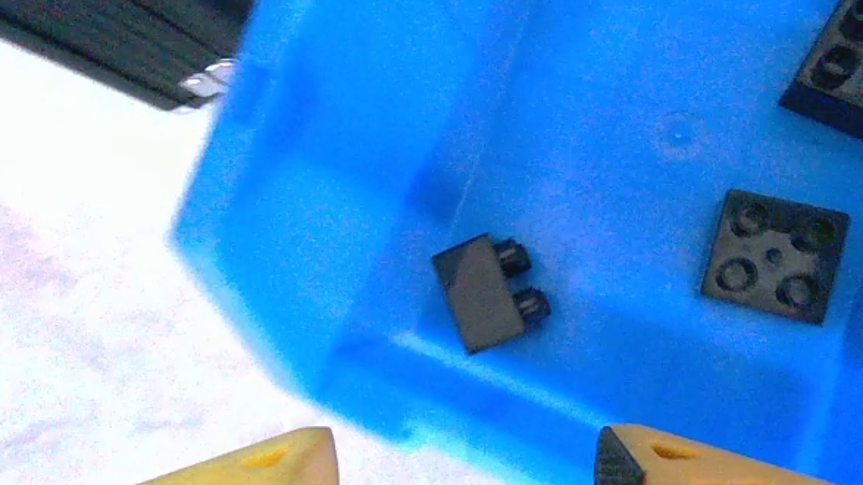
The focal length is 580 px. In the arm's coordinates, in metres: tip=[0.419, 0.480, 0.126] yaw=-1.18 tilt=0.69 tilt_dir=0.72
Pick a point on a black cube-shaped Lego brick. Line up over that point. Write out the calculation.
Black cube-shaped Lego brick: at (776, 246)
Where the gripper would land: (535, 409)
Error right in the image ≈ 0.069 m
Error up in the image ≈ 0.044 m
Image right, in the arm's axes = (cos(yaw), sin(yaw)) = (cos(-1.18), sin(-1.18)) = (0.381, -0.925)
Image up, in the arm's axes = (-sin(yaw), cos(yaw)) = (0.925, 0.381)
Move = error right × image right + error up × image up = 0.069 × (0.381, -0.925) + 0.044 × (0.925, 0.381) = (0.067, -0.047) m
Goal = tip + move = (0.419, 0.480) + (0.067, -0.047) = (0.486, 0.433) m
Length of the move = √(0.067² + (-0.047)²) = 0.082 m
Lined up before moving (within 0.02 m)? 0.082 ≥ 0.02, so no
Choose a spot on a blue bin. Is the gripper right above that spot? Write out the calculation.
Blue bin: at (550, 68)
Where the gripper would land: (535, 409)
Error right in the image ≈ 0.007 m
Error up in the image ≈ 0.114 m
Image right, in the arm's axes = (cos(yaw), sin(yaw)) = (cos(-1.18), sin(-1.18)) = (0.381, -0.925)
Image up, in the arm's axes = (-sin(yaw), cos(yaw)) = (0.925, 0.381)
Move = error right × image right + error up × image up = 0.007 × (0.381, -0.925) + 0.114 × (0.925, 0.381) = (0.108, 0.037) m
Goal = tip + move = (0.419, 0.480) + (0.108, 0.037) = (0.527, 0.517) m
Length of the move = √(0.108² + 0.037²) = 0.114 m
Lined up (within 0.02 m)? 0.114 ≥ 0.02, so no
